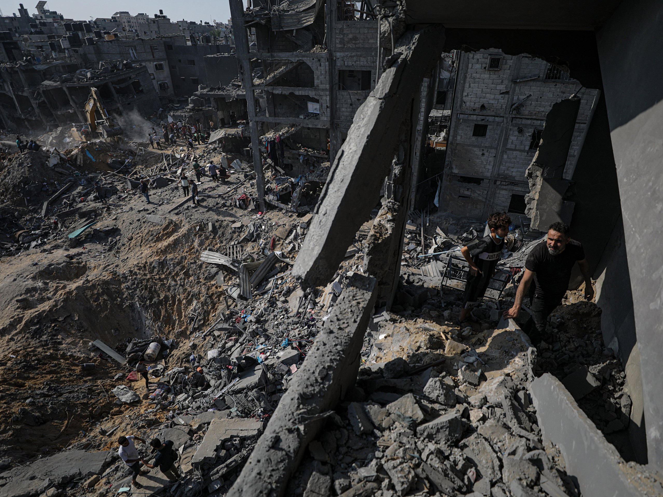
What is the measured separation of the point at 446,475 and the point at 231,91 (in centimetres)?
2857

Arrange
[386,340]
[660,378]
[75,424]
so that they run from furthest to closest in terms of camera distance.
[75,424] → [386,340] → [660,378]

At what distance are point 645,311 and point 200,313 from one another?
11.8 m

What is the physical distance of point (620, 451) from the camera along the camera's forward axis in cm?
324

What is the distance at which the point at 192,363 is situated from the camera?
9.70 metres

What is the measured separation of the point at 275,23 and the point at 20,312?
13330 millimetres

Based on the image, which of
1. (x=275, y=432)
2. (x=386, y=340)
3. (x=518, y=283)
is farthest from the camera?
(x=518, y=283)

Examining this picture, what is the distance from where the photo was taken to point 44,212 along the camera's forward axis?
17.9 metres

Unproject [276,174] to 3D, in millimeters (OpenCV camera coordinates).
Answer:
(-2860, -3872, 18935)

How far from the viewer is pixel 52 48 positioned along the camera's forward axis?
33.1 metres

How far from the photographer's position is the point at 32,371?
9.29 m

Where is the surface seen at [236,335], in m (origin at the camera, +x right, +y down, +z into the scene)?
(-2.57, 2.38, 9.92)

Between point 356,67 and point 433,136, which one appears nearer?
point 356,67

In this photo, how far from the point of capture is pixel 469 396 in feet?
11.8

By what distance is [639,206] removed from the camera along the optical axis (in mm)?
2217

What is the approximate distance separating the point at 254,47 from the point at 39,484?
2826 cm

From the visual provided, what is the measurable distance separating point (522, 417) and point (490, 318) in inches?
94.4

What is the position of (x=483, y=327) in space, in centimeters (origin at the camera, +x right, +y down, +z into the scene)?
(219, 113, 510)

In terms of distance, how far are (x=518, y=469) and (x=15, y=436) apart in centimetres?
945

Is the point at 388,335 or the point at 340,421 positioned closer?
the point at 340,421

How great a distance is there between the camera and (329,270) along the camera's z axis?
3.64 meters

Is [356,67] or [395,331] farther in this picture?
[356,67]

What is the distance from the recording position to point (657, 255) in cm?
201
